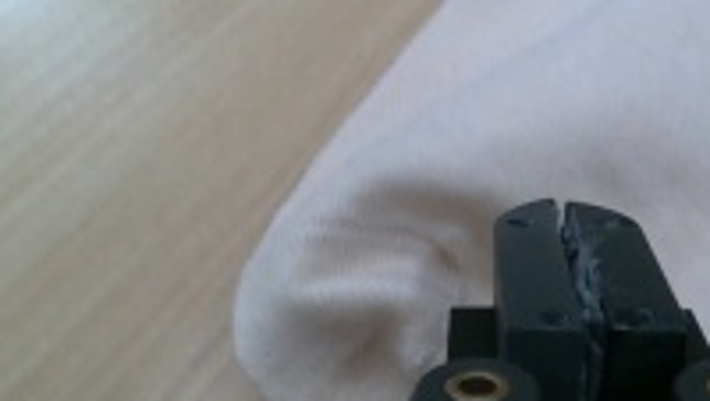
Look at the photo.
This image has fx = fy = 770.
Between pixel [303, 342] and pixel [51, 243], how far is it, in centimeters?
4.6
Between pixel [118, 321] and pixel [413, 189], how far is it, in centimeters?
4.9
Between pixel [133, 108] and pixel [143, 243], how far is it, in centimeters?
2.7
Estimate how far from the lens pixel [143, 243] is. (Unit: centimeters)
12.5
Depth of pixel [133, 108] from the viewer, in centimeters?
13.8
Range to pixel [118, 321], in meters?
0.118
